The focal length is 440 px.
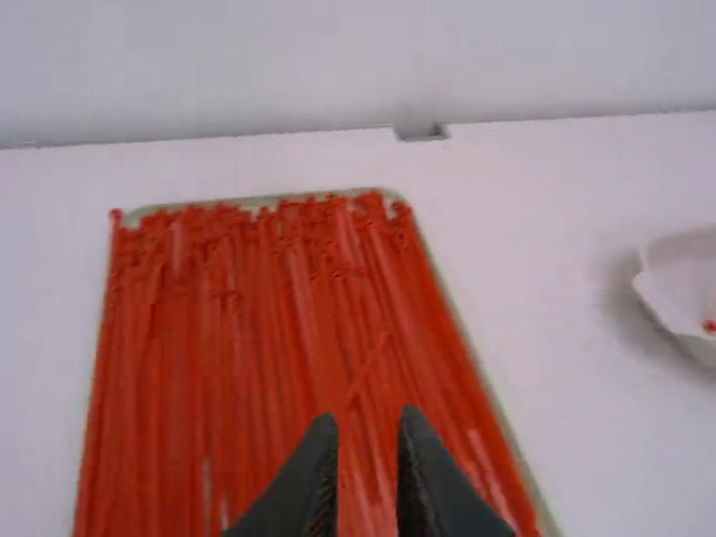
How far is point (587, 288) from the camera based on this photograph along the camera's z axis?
0.395 m

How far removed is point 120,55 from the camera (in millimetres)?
413

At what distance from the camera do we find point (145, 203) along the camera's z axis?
1.307 feet

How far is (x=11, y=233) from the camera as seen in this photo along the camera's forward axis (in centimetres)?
35.8

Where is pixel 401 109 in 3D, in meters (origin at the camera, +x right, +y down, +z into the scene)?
(0.041, -0.202, 0.538)

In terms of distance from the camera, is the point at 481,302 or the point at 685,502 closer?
the point at 685,502

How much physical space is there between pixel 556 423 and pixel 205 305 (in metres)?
0.268

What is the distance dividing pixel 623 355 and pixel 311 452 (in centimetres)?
35.3

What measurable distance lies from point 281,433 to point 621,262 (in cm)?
35.3

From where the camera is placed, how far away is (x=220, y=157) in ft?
1.492

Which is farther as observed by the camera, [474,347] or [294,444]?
[474,347]

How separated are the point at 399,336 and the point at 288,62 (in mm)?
320

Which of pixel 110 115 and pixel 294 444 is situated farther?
pixel 110 115

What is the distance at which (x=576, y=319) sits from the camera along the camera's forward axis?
0.370 m

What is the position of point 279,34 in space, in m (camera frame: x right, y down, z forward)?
(-0.089, -0.240, 0.437)

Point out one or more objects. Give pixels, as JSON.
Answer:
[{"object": "loose cable ties", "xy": [246, 324]}]

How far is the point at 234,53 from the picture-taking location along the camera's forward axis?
438 mm

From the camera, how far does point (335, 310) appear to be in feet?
1.097
